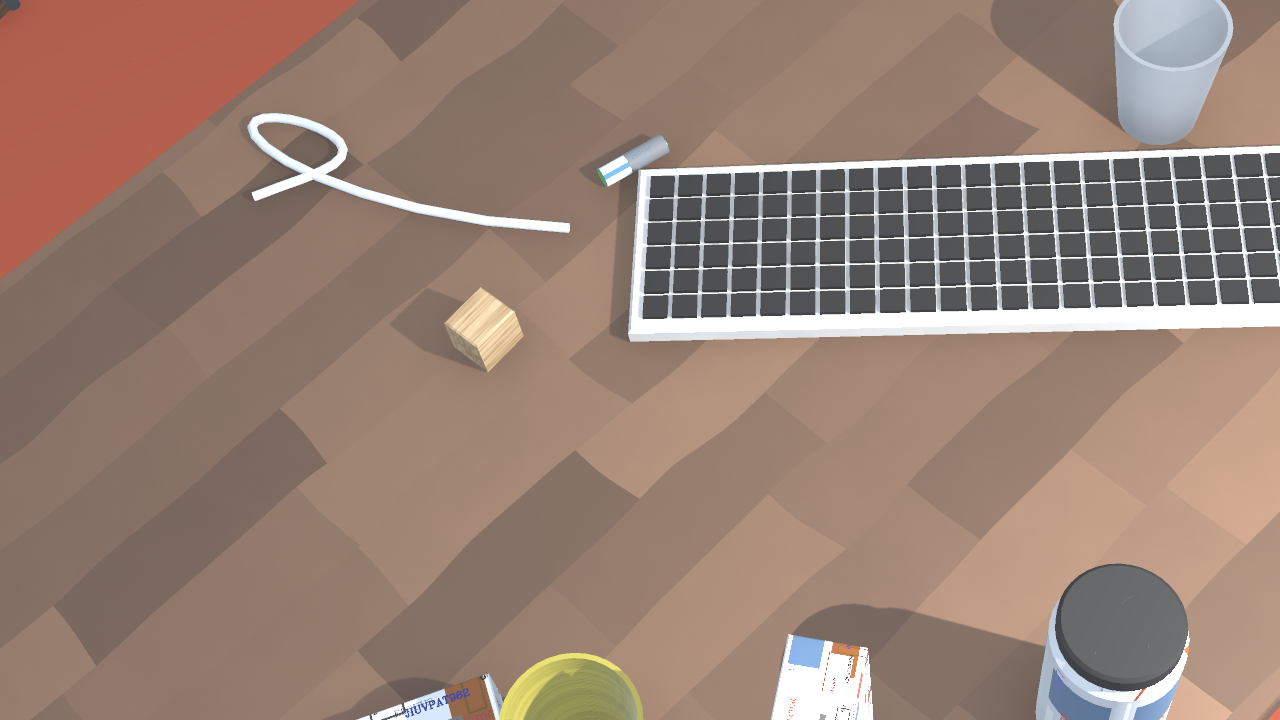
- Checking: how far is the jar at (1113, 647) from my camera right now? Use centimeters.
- 87.0 cm.
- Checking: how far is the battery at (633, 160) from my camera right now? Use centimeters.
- 122.4 cm.
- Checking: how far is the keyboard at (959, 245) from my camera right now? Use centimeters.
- 115.0 cm.
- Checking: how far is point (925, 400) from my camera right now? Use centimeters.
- 111.7 cm.
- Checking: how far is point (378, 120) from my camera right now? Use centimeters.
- 128.9 cm.
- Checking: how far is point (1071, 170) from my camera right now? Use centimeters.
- 116.6 cm.
